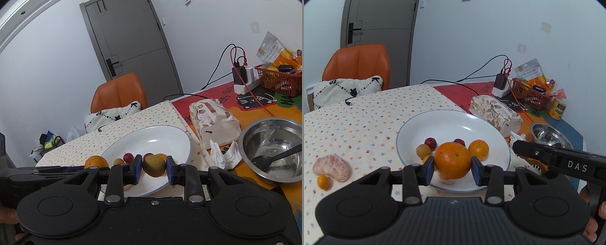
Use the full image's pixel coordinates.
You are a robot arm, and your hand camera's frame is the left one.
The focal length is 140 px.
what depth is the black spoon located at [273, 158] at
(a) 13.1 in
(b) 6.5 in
b
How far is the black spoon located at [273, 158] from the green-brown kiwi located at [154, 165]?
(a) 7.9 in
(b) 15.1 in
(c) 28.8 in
a
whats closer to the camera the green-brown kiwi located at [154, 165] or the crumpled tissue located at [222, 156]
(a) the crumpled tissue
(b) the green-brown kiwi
b
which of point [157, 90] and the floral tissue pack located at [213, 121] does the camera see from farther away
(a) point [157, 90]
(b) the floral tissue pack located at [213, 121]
a
